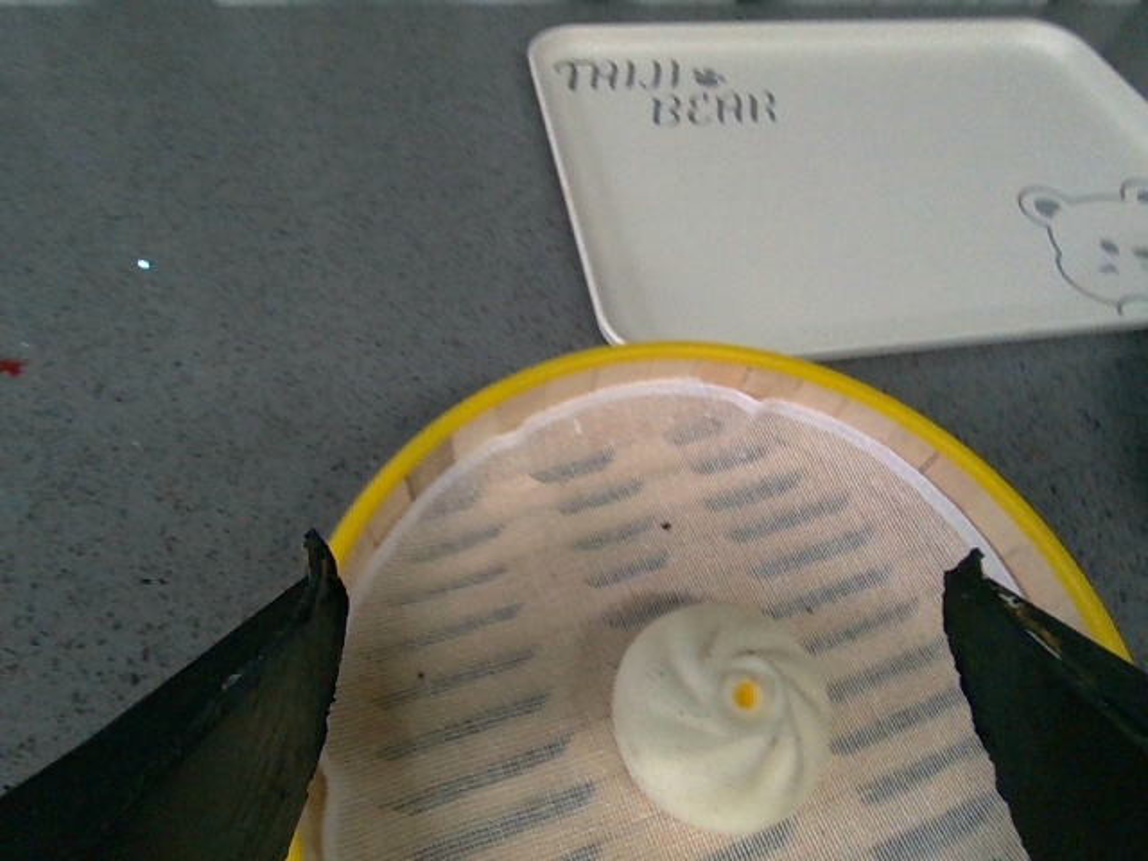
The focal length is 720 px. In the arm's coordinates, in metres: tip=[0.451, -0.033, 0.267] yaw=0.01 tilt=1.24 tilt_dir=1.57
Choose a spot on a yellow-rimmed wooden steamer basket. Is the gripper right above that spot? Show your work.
Yellow-rimmed wooden steamer basket: pixel (616, 485)
Spot straight below the gripper: (586, 808)
Gap right in the image ≈ 0.010 m
Gap up in the image ≈ 0.097 m
Image right, in the arm's axes = (cos(yaw), sin(yaw)) = (cos(0.01), sin(0.01)) = (1.000, 0.010)
Image up, in the arm's axes = (-sin(yaw), cos(yaw)) = (-0.010, 1.000)
Move = gap right × image right + gap up × image up = 0.010 × (1.000, 0.010) + 0.097 × (-0.010, 1.000) = (0.009, 0.097) m
Target = tip + move = (0.451, -0.033) + (0.009, 0.097) = (0.460, 0.064) m
Distance to move = √(0.009² + 0.097²) = 0.097 m
Lined up (within 0.02 m)? 0.097 ≥ 0.02, so no
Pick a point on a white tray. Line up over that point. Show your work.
White tray: pixel (808, 189)
Spot straight below the gripper: (586, 808)
Gap right in the image ≈ 0.122 m
Gap up in the image ≈ 0.306 m
Image right, in the arm's axes = (cos(yaw), sin(yaw)) = (cos(0.01), sin(0.01)) = (1.000, 0.010)
Image up, in the arm's axes = (-sin(yaw), cos(yaw)) = (-0.010, 1.000)
Move = gap right × image right + gap up × image up = 0.122 × (1.000, 0.010) + 0.306 × (-0.010, 1.000) = (0.119, 0.307) m
Target = tip + move = (0.451, -0.033) + (0.119, 0.307) = (0.570, 0.274) m
Distance to move = √(0.119² + 0.307²) = 0.329 m
Lined up already (within 0.02 m)? 0.329 ≥ 0.02, so no
